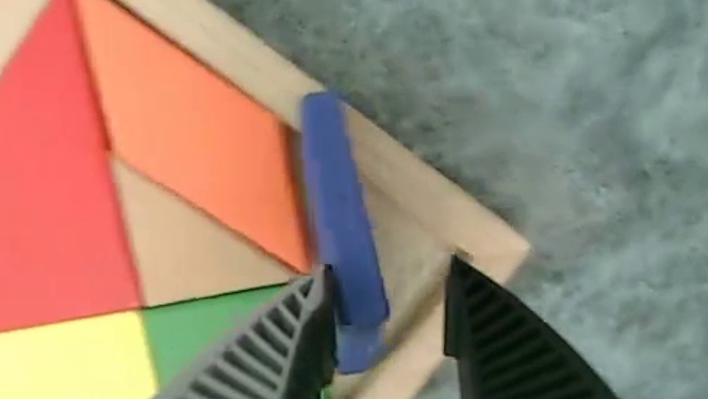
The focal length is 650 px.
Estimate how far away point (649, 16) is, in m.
0.138
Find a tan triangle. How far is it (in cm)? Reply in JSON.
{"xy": [187, 256], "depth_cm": 13.6}
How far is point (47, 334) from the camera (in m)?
0.138
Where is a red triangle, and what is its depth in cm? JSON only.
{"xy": [35, 253], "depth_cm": 13.4}
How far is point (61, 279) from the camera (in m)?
0.135
